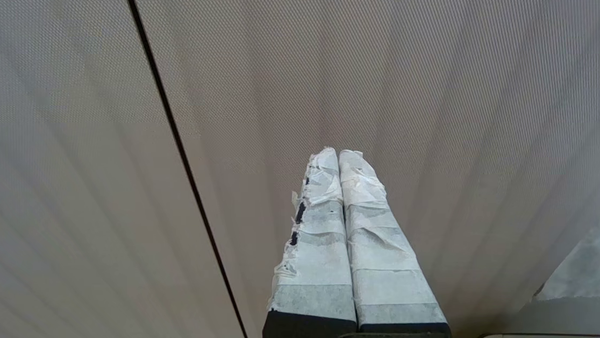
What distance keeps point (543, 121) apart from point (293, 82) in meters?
0.205

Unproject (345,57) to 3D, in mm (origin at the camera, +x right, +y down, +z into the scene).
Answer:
(31, -75, 237)

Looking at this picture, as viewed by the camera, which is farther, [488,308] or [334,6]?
[488,308]

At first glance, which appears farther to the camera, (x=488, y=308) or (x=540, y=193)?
(x=488, y=308)

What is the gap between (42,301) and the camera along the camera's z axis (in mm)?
418

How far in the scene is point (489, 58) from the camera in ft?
0.791

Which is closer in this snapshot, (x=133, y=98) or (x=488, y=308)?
(x=133, y=98)

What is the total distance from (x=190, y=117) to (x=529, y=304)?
0.557 metres

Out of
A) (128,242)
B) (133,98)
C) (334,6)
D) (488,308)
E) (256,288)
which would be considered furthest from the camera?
(488,308)

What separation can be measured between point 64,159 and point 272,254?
20.9 centimetres

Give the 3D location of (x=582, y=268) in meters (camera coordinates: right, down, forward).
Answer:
(0.378, 0.133, 0.452)

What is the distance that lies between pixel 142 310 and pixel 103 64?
335 millimetres

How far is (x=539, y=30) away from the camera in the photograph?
0.230m

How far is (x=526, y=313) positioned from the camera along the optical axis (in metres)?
0.530

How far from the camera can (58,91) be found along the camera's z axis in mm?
247

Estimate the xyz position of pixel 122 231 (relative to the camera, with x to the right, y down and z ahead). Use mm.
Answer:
(-173, 61, 344)

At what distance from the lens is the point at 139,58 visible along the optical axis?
23.4 centimetres

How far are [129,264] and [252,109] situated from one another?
24.1cm

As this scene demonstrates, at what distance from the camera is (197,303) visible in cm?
43.9

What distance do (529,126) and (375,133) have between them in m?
0.127

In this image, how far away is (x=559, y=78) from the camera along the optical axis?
25.4cm

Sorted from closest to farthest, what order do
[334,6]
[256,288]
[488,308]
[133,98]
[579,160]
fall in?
[334,6] < [133,98] < [579,160] < [256,288] < [488,308]

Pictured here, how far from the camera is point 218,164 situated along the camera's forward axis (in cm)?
29.3
